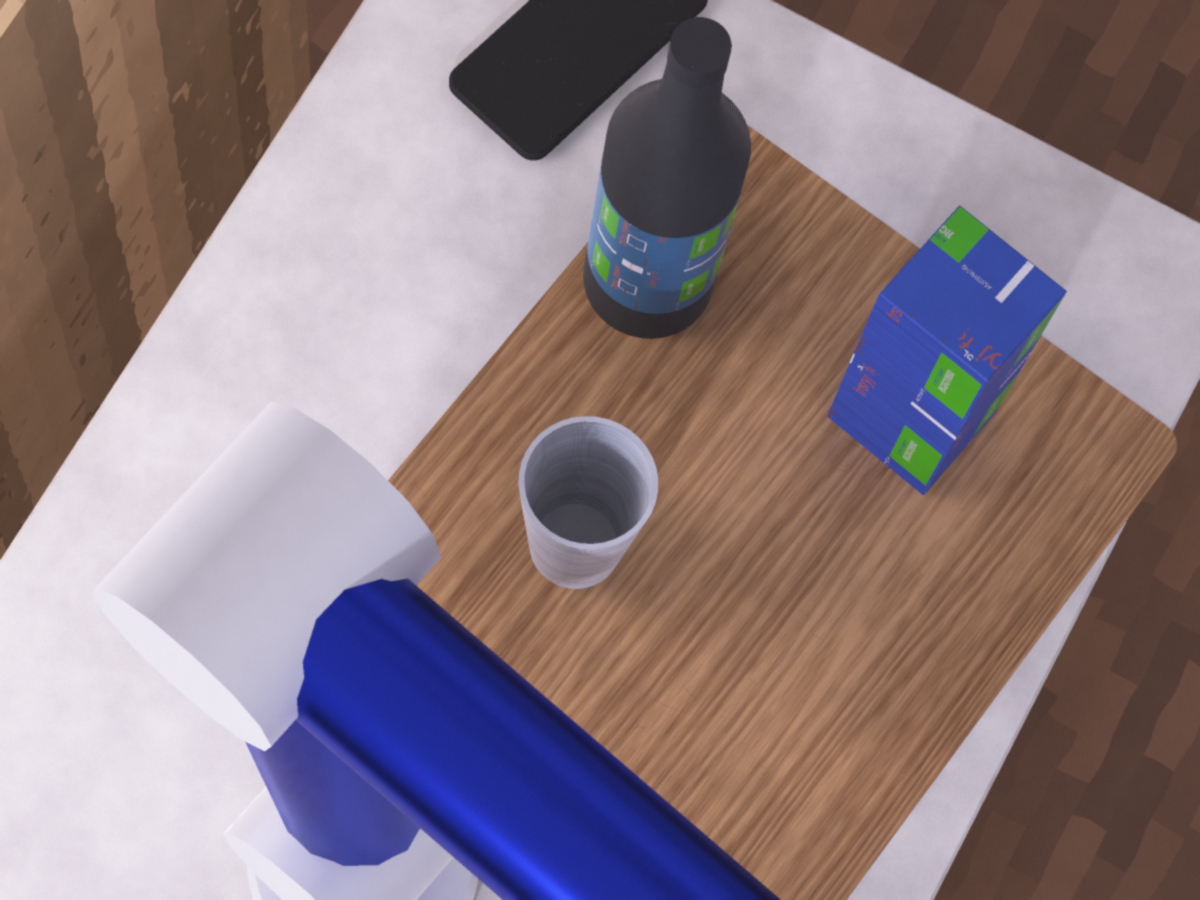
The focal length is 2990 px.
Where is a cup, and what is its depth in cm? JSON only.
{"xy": [585, 498], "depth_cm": 167.3}
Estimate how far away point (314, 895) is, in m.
1.425
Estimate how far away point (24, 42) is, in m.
1.667
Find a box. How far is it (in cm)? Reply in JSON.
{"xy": [943, 349], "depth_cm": 152.9}
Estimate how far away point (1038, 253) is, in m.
1.755
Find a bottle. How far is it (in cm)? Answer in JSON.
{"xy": [668, 190], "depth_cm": 153.5}
